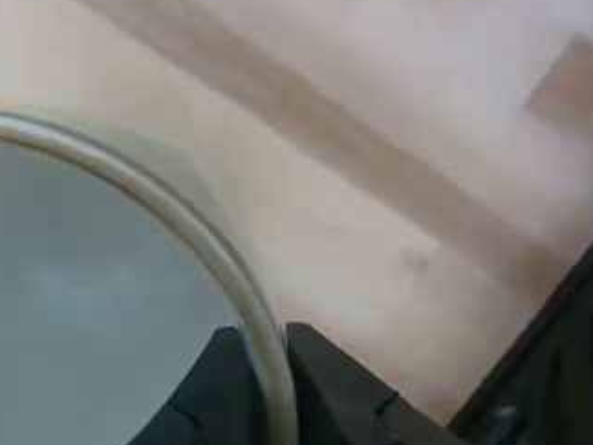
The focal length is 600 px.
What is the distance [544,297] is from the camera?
25.1cm

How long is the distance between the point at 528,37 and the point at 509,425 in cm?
14.2

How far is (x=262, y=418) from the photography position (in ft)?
0.28

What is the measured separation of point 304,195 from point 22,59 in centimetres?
11.0

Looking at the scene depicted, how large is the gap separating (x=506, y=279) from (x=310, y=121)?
100 millimetres

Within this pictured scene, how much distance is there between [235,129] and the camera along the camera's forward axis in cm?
21.1

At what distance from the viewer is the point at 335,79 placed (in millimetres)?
215

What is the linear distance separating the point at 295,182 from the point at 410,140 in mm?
44

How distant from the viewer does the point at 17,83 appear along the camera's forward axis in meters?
0.19

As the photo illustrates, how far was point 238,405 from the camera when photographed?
0.242 ft

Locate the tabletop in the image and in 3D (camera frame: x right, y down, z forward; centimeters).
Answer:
[377,79], at (2.7, -5.0, 21.8)

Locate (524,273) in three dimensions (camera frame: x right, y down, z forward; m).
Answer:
(0.087, 0.020, 0.247)

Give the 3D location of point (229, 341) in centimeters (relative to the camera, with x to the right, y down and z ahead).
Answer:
(-1.1, 2.0, 9.7)

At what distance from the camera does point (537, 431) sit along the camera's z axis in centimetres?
22.8

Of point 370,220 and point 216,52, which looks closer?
point 216,52

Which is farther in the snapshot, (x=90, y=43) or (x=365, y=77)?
(x=365, y=77)

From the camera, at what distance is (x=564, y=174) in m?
0.24

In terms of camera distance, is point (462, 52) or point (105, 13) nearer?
point (105, 13)
